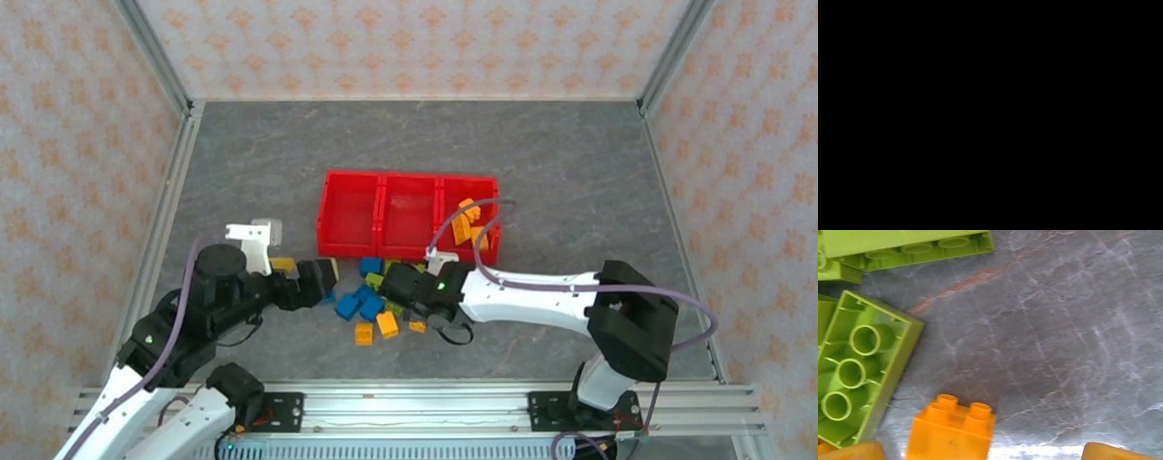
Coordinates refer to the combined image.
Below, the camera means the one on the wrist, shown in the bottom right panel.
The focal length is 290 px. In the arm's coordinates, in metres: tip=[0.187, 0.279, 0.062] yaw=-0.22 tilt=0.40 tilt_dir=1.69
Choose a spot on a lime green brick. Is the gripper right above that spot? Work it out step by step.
Lime green brick: pixel (853, 368)
Spot straight below the gripper: (991, 434)
Error right in the image ≈ -0.063 m
Error up in the image ≈ 0.023 m
Image right, in the arm's axes = (cos(yaw), sin(yaw)) = (cos(-0.22), sin(-0.22)) = (0.976, -0.218)
Image up, in the arm's axes = (-sin(yaw), cos(yaw)) = (0.218, 0.976)
Move = error right * image right + error up * image up = -0.063 * (0.976, -0.218) + 0.023 * (0.218, 0.976) = (-0.056, 0.036) m
Goal = tip + move = (0.187, 0.279) + (-0.056, 0.036) = (0.131, 0.315) m
Length of the move = sqrt((-0.056)^2 + 0.036^2) = 0.067 m
Lined up (within 0.02 m)? 0.067 >= 0.02, so no
